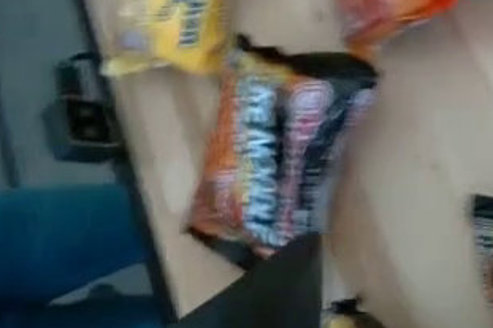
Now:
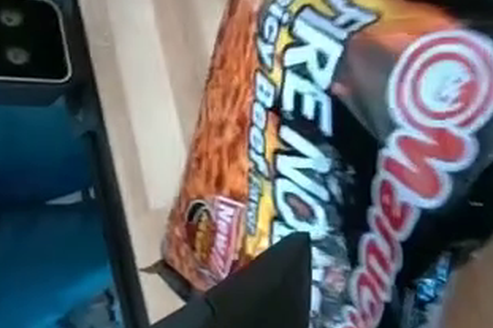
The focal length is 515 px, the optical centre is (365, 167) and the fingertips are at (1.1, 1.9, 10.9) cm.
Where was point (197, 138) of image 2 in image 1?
[208, 148]
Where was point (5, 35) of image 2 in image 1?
[83, 121]
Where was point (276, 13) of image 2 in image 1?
[246, 84]
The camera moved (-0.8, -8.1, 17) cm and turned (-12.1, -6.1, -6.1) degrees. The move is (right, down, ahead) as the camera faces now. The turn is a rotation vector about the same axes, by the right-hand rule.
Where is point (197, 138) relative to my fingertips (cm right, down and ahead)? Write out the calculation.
Same point in image 1: (208, 148)
Lens distortion: small
Corrected for the turn = (208, 148) rotated by (12.1, 6.1, 6.1) degrees = (271, 25)
Shift in y = 25 - 138 = -113 px
Pixels from centre = 25 - 167 = -142 px
Depth = (focal length * move down - pixels from centre * move ahead) / shift = (515 * (-8.1) - (-142) * 17) / (-113) = (-4171.5 - (-2414)) / (-113) = -1757.5 / (-113) = 15.6 cm
Right of the camera = (x - centre x) * depth / focal length = (197 - 365) * 15.6 / 515 = -5.1 cm
Down from the camera = (y - centre y) * depth / focal length = (138 - 167) * 15.6 / 515 = -0.9 cm
Offset = (right, down, depth) - fingertips = (-5.1, -0.9, 15.6) - (1.1, 1.9, 10.9) = (-6.2, -2.8, 4.7) cm
Between the fingers? no
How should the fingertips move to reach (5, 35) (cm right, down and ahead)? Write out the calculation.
Same point in image 1: (83, 121)
Lens distortion: small
Corrected for the turn = (83, 121) rotated by (12.1, 6.1, 6.1) degrees = (151, -14)
Shift in x = 151 - 5 = 146 px
Pixels from centre = 151 - 365 = -214 px
Depth = (focal length * move right - pixels from centre * move ahead) / shift = (515 * (-0.8) - (-214) * 17) / 146 = (-412 - (-3638)) / 146 = 3226 / 146 = 22.1 cm
Right of the camera: about -15.7 cm
Down from the camera: about -5.7 cm
Offset = (right, down, depth) - fingertips = (-15.7, -5.7, 22.1) - (1.1, 1.9, 10.9) = (-16.8, -7.6, 11.2) cm
Between the fingers? no
